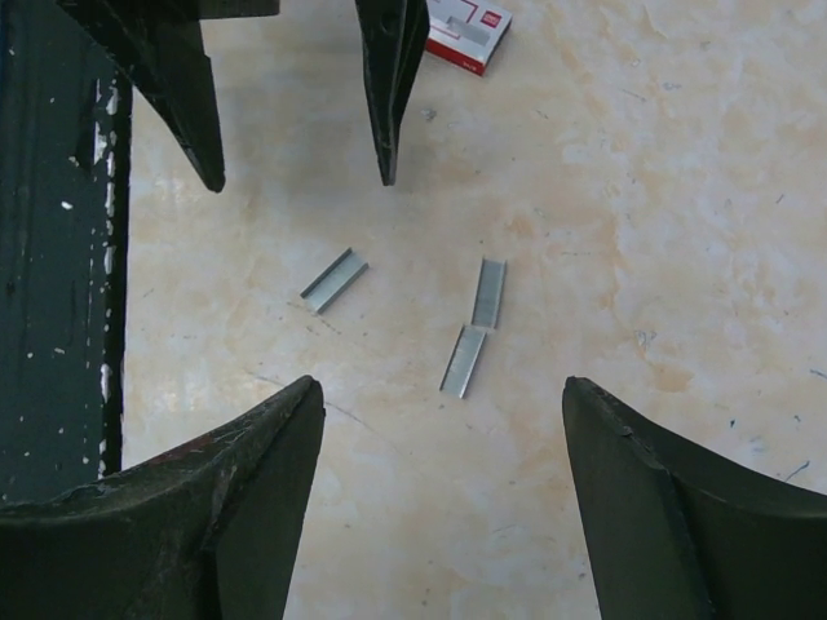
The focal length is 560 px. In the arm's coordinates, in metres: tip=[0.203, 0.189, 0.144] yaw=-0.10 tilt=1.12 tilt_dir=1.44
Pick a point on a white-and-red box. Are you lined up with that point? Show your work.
White-and-red box: at (461, 48)
Going straight down, the gripper lands at: (429, 422)
Error right in the image ≈ 0.013 m
Error up in the image ≈ 0.206 m
Image right, in the arm's axes = (cos(yaw), sin(yaw)) = (cos(-0.10), sin(-0.10)) = (0.995, -0.100)
Image up, in the arm's axes = (-sin(yaw), cos(yaw)) = (0.100, 0.995)
Move = error right · image right + error up · image up = 0.013 · (0.995, -0.100) + 0.206 · (0.100, 0.995) = (0.034, 0.204) m
New position = tip + move = (0.203, 0.189) + (0.034, 0.204) = (0.237, 0.393) m
Distance to move = √(0.034² + 0.204²) = 0.207 m
Lined up (within 0.02 m)? 0.207 ≥ 0.02, so no
